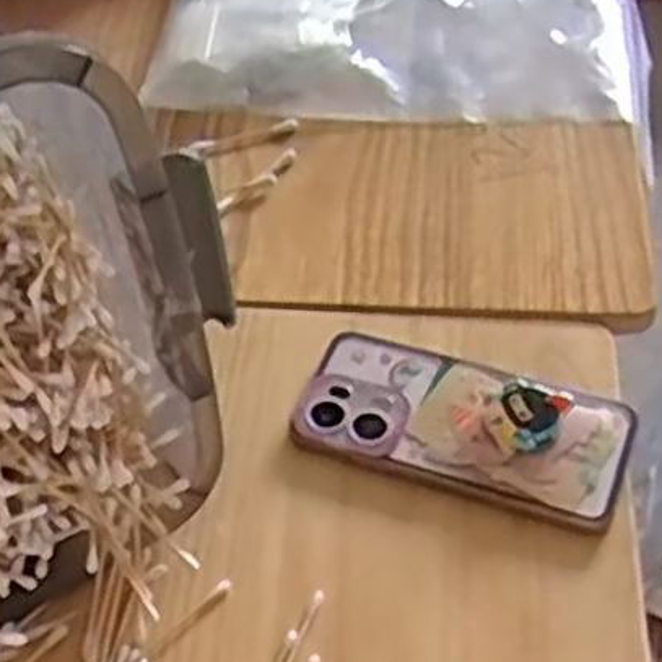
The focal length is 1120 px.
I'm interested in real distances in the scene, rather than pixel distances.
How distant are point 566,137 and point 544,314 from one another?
0.17 m

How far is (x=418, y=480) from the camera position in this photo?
54.8 cm

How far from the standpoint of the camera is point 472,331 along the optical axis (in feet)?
2.04

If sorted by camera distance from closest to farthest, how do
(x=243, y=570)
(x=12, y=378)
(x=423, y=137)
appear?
(x=12, y=378) → (x=243, y=570) → (x=423, y=137)

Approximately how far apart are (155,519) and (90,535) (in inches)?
1.20

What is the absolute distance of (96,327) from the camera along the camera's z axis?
520 millimetres

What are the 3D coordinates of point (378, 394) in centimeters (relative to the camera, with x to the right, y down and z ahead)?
(2.4, 3.3, 58.3)

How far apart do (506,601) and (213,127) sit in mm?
398

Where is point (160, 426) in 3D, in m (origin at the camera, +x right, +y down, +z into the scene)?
(-0.081, 0.046, 0.529)

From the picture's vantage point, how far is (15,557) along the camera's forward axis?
496 millimetres

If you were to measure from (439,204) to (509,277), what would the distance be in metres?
0.08

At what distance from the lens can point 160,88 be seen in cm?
76.6

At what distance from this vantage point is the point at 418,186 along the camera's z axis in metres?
0.71

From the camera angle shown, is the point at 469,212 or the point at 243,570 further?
the point at 469,212

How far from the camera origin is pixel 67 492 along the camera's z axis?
0.51 metres

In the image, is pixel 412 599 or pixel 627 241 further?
pixel 627 241

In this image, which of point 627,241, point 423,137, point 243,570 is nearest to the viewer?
point 243,570

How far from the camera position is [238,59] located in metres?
0.80

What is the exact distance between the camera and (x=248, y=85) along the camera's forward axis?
777 mm

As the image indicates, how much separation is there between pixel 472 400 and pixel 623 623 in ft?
0.44

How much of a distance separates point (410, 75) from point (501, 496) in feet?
1.20

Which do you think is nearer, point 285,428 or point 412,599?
point 412,599

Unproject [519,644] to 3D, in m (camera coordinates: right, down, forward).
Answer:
(0.083, 0.138, 0.492)
